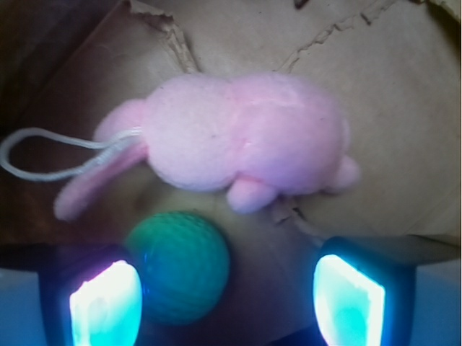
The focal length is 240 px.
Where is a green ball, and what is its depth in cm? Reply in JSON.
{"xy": [178, 250], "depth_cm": 7.5}
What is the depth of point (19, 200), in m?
0.107
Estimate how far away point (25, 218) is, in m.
0.108
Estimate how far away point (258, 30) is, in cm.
10.1
